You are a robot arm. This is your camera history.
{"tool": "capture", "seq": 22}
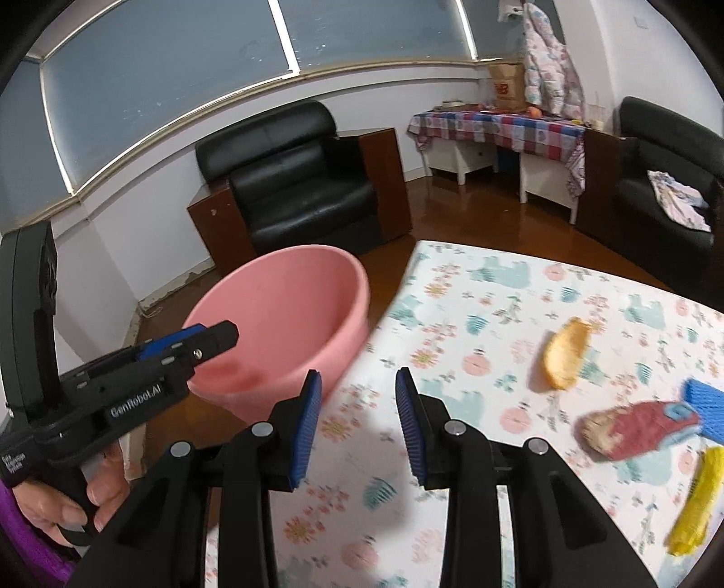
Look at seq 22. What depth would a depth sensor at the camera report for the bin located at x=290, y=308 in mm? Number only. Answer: 397
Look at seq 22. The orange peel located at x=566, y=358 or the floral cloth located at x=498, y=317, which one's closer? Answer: orange peel
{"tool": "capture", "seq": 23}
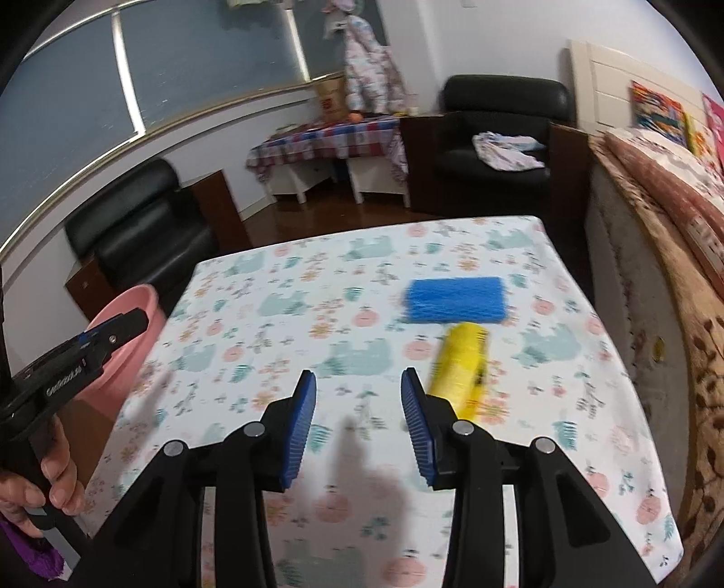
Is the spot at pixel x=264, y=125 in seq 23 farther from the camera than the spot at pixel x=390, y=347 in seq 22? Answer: Yes.
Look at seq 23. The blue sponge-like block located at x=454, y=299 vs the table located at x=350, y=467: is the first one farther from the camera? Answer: Yes.
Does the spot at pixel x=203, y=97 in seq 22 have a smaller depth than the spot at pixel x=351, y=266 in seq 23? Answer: No.
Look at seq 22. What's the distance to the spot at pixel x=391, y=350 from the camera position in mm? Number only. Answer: 238
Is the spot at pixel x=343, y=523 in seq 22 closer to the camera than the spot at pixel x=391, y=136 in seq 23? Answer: Yes.
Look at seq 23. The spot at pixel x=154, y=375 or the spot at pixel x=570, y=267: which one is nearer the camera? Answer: spot at pixel x=154, y=375
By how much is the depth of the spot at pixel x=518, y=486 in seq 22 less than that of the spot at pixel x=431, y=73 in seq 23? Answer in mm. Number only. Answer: 1243
